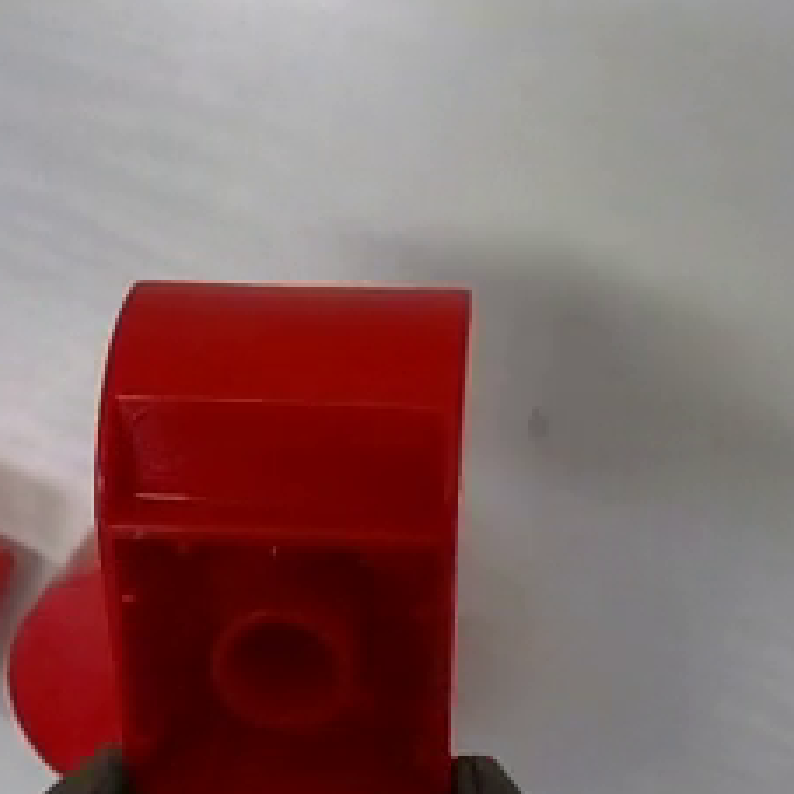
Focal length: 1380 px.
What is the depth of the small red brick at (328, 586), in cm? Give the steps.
True size ≈ 3.3 cm
Opposite edges: (103, 576), (455, 592)
Size in pixels = √((455 - 103)² + (592 - 576)²) = 352 px
Distance = focal length · true size / size in pixels = 1380 · 3.3 / 352 = 12.9 cm
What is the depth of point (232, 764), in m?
0.136
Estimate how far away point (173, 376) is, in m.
0.122
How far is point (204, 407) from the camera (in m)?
0.121
